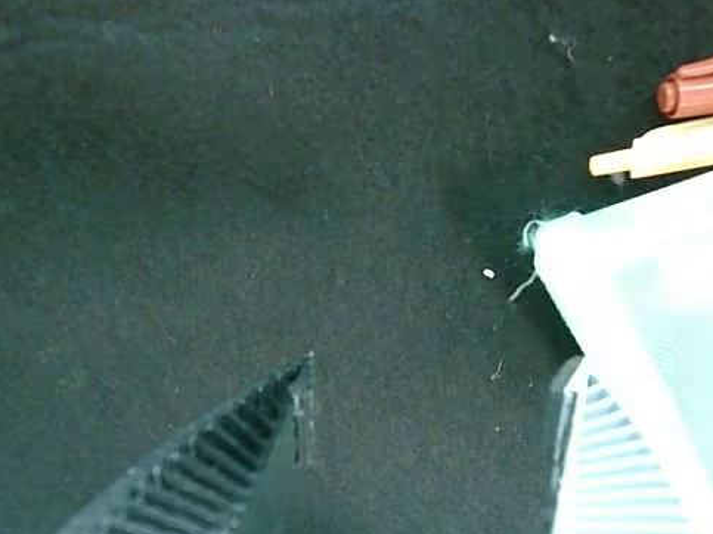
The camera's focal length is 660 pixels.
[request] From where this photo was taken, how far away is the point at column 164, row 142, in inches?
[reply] Maybe 7.9 inches.
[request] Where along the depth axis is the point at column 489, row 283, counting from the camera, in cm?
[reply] That's 19.9 centimeters.
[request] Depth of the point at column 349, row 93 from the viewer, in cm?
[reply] It's roughly 19.3 centimeters from the lens.
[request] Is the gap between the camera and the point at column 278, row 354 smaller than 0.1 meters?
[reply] Nope
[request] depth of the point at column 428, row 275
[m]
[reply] Estimated at 0.200 meters.
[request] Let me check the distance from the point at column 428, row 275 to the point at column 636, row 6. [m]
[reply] It's about 0.094 meters.
